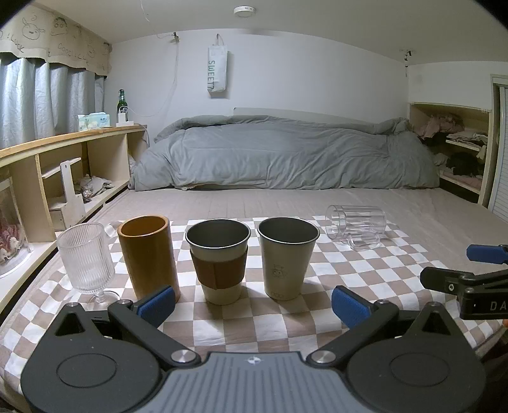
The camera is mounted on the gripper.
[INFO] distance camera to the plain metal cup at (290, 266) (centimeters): 30
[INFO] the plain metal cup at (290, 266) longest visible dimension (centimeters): 12
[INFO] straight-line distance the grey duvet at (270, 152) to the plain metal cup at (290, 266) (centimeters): 96
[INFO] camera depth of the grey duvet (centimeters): 116
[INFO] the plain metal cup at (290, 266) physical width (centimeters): 7
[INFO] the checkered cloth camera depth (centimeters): 30
